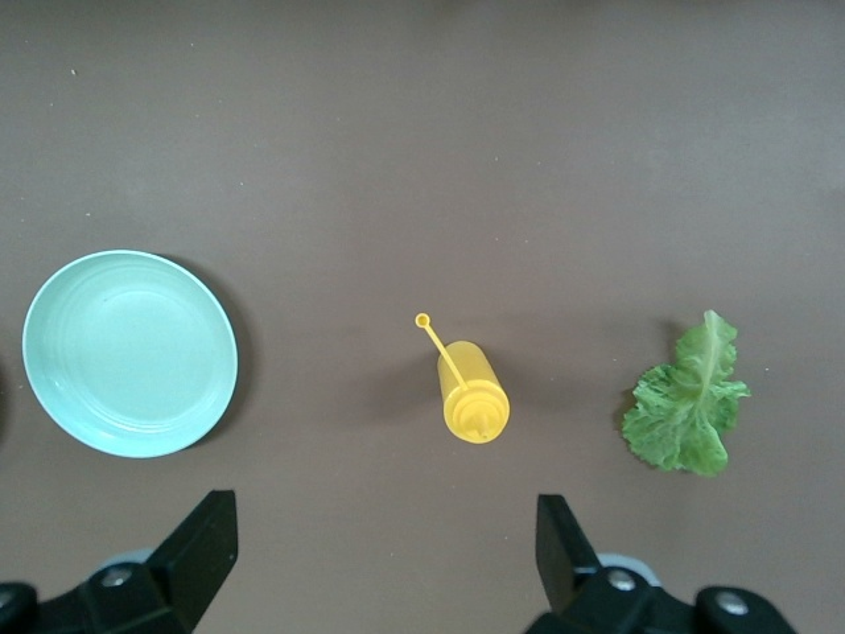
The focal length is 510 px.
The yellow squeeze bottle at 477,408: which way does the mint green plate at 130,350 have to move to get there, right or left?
Right
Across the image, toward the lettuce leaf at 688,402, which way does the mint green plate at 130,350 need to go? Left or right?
Right
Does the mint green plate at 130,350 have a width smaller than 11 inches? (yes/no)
Yes
